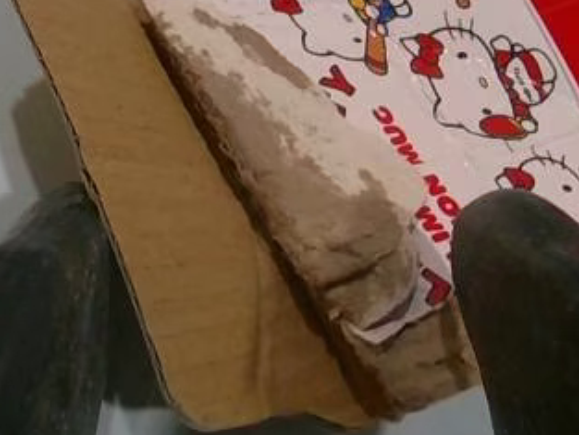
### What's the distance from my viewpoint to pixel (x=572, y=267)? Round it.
around 0.08 m

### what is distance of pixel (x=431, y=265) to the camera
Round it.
around 0.12 m

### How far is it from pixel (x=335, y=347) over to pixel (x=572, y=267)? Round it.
around 0.04 m

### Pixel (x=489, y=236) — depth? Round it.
around 0.10 m

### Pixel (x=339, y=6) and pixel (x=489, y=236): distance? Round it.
around 0.07 m

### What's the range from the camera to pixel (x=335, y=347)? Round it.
around 0.11 m

